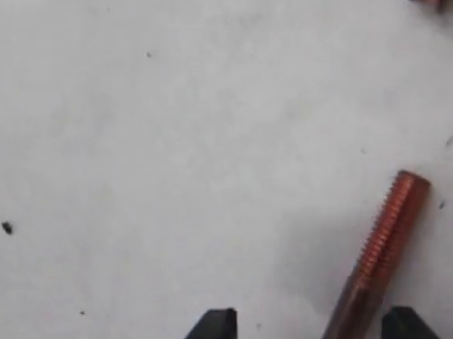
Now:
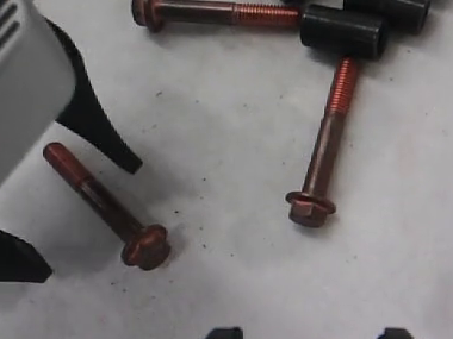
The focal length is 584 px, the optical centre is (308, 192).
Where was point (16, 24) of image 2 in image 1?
moved
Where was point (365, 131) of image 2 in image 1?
out of view
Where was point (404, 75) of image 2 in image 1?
out of view
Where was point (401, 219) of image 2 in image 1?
out of view
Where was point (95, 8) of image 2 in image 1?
out of view
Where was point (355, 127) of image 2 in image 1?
out of view
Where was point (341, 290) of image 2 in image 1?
out of view
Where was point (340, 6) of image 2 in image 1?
out of view
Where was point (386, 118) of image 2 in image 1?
out of view
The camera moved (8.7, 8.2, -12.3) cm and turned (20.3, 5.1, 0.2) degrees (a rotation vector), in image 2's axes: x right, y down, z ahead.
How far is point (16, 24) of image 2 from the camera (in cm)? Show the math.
Match in image 1: it moved, so can't triangulate
Estimated depth ≈ 12.3 cm
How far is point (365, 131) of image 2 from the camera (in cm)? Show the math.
Match in image 1: out of view, so can't triangulate
Estimated depth ≈ 24.2 cm
